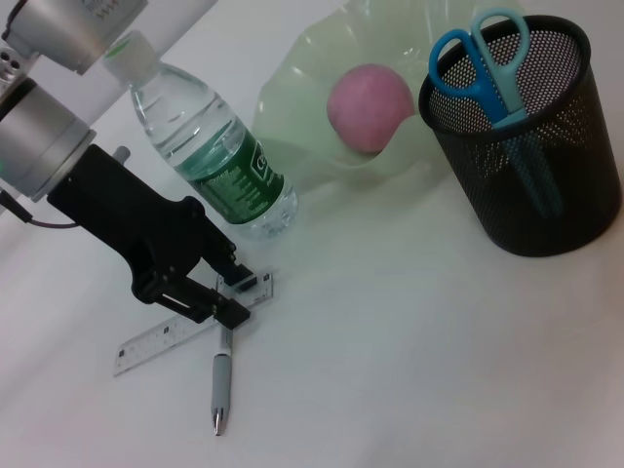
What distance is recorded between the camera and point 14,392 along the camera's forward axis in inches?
20.65

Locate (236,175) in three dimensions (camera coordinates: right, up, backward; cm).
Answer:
(-5.8, 4.2, -42.0)

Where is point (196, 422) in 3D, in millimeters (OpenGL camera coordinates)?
(-81, -124, -394)

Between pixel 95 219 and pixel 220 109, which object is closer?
pixel 95 219

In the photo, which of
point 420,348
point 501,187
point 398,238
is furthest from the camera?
point 398,238

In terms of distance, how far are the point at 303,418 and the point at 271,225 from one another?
0.161 m

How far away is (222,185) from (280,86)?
0.440ft

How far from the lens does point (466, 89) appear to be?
310 mm

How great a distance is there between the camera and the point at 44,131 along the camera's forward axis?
0.327 m

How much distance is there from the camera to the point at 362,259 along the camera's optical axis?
407 mm

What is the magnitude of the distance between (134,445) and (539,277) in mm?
289

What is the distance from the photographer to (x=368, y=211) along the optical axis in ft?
1.420

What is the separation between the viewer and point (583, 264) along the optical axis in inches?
12.63

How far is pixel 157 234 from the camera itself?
0.368m

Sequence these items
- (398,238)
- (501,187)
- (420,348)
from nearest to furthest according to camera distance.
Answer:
(501,187)
(420,348)
(398,238)

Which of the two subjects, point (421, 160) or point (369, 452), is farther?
point (421, 160)

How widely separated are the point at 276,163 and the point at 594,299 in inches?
9.52

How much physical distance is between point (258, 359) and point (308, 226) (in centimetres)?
11.2

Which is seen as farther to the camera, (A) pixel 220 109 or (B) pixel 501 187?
(A) pixel 220 109

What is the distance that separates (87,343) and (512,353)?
0.363 meters

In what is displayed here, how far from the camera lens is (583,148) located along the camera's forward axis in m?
0.284

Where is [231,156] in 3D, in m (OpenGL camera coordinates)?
(-0.061, 0.055, -0.414)

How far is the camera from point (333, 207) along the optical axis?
17.95 inches
